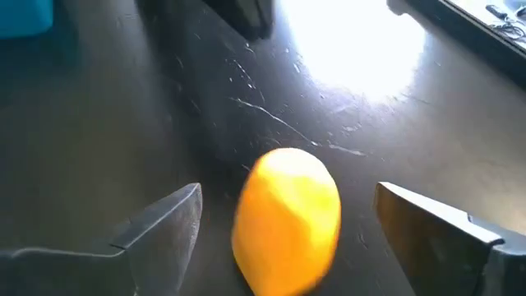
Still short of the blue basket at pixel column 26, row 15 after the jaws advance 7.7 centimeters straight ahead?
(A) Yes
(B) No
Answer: (A) Yes
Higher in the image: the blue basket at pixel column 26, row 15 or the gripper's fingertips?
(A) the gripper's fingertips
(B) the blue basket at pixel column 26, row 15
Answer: (B) the blue basket at pixel column 26, row 15
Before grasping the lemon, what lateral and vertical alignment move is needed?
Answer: left 0.3 centimeters, down 1.9 centimeters
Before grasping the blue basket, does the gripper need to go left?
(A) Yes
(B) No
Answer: (A) Yes
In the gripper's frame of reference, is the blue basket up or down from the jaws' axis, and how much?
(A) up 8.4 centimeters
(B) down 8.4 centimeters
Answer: (A) up 8.4 centimeters
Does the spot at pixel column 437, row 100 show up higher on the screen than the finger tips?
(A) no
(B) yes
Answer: (B) yes
